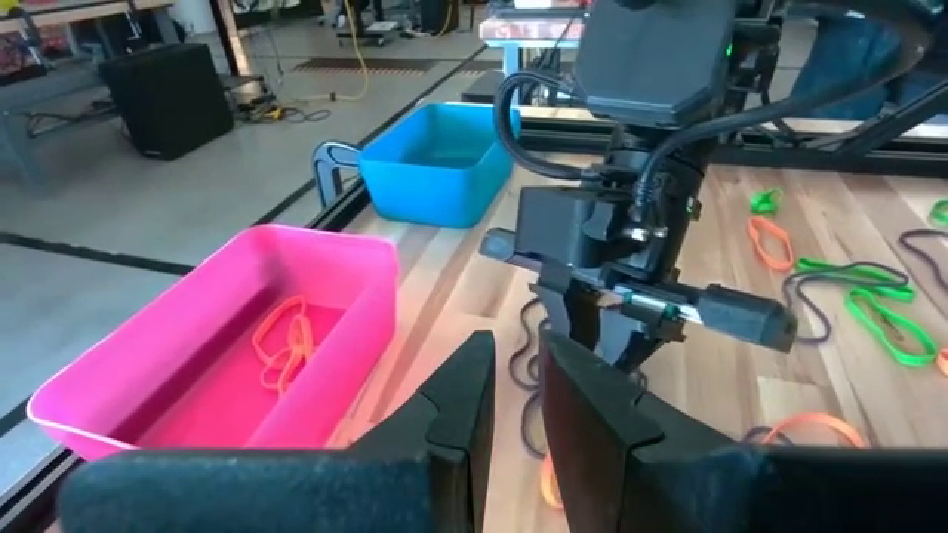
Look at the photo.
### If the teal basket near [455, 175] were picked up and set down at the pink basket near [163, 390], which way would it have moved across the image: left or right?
left

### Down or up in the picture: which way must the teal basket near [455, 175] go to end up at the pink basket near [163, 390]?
down

